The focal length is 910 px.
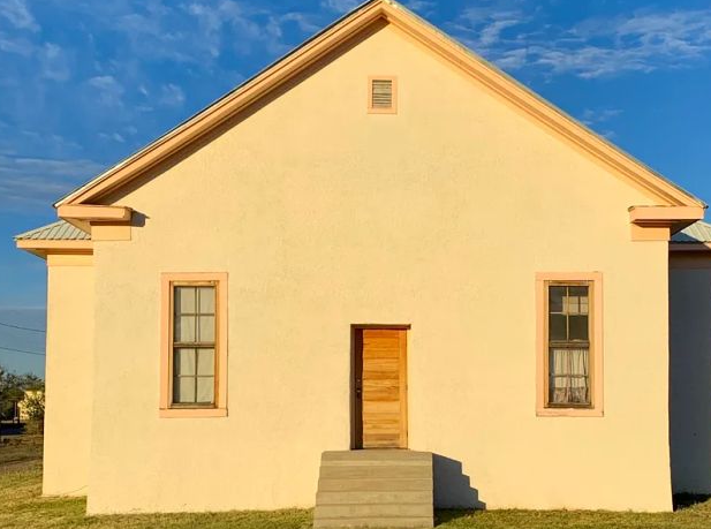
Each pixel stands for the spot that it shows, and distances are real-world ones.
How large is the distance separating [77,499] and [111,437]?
2660 mm

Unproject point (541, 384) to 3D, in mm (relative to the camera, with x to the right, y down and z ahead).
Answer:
(2719, 1756, 13234)

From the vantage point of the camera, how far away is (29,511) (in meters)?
14.1

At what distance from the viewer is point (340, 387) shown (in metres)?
13.3

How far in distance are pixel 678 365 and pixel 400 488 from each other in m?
6.15

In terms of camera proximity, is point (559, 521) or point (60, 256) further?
point (60, 256)

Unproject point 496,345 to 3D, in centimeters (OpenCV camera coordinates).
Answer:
(207, 119, 1333)

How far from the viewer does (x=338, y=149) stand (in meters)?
13.5

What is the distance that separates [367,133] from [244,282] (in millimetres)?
2877

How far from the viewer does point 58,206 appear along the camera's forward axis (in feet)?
43.1

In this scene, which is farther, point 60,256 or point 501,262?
point 60,256

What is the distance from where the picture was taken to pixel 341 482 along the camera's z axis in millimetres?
12234

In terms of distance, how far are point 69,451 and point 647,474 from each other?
9.65m

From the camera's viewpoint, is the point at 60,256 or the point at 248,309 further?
the point at 60,256

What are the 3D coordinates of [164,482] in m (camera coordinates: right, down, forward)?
(-2.76, 3.15, 13.16)

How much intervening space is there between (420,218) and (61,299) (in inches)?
264

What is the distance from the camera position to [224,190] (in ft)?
44.3

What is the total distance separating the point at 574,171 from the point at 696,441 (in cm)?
548

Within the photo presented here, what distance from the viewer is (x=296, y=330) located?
1338 cm

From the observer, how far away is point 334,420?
1325 cm

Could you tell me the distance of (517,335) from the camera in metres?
13.3
